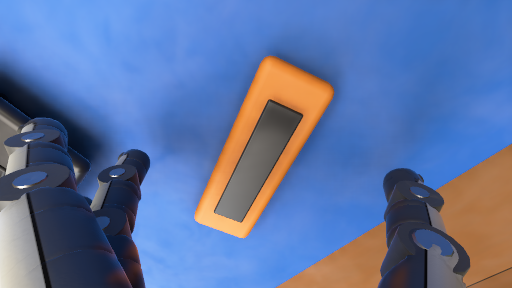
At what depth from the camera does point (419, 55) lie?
0.424 ft

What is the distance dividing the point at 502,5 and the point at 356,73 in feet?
0.241

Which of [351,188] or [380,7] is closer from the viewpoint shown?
[380,7]

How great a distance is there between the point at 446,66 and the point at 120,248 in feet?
0.579

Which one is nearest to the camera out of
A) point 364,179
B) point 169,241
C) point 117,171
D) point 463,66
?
point 117,171

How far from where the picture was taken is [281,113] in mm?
130

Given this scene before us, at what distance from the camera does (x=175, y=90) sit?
0.144m

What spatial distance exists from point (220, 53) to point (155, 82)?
44 mm

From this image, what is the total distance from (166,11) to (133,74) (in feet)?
0.137

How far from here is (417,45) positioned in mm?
127

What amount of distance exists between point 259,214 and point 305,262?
3.07 inches

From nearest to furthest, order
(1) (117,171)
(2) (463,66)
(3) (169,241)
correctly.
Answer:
(1) (117,171) < (2) (463,66) < (3) (169,241)

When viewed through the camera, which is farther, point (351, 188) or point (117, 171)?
point (351, 188)

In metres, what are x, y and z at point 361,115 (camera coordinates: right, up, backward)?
(0.065, 0.018, -0.146)

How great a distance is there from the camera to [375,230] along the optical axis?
19.7 cm

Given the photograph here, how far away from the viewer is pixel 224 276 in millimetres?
221

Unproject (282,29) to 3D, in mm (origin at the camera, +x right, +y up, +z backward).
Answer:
(14, 62, -127)

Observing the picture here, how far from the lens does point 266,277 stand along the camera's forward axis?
21.8cm

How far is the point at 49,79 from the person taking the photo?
5.70 inches

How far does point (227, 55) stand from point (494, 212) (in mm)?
233

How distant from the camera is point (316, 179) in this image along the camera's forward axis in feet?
0.551

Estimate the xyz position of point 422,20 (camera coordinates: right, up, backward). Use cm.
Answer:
(8.6, 6.4, -12.2)

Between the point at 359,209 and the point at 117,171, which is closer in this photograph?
the point at 117,171
